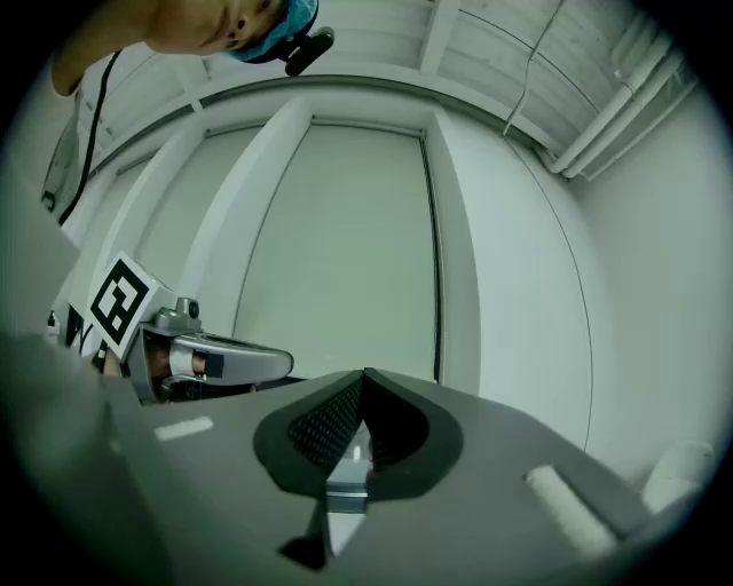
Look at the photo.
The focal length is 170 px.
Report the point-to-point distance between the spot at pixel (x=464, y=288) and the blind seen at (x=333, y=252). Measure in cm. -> ~46.2 cm
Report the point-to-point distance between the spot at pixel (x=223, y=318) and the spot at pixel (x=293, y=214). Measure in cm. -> ~47.0 cm
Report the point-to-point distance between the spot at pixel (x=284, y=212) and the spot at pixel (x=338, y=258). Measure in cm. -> ~31.6 cm
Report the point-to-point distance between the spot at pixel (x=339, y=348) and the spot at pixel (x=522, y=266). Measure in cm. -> ~68.9 cm
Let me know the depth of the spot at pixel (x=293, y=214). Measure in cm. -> ~64.3 cm
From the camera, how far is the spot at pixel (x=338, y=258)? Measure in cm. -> ~61.7 cm
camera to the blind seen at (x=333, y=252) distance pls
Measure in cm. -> ~62.1 cm
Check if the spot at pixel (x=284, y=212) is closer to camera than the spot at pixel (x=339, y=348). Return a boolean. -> false
